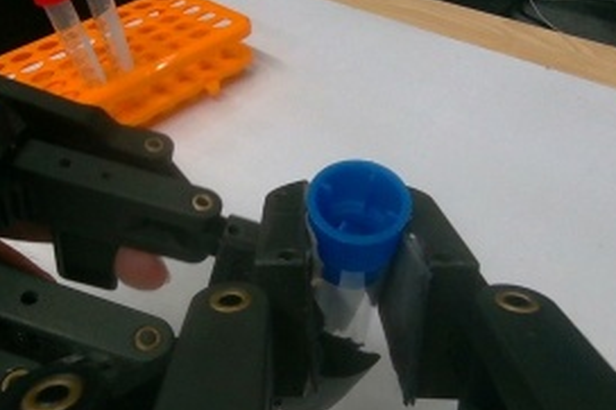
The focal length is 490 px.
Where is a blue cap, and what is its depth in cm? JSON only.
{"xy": [358, 195], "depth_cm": 10.0}
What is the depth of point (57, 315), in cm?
9.9
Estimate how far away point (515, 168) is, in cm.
31.1
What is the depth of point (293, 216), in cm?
9.1
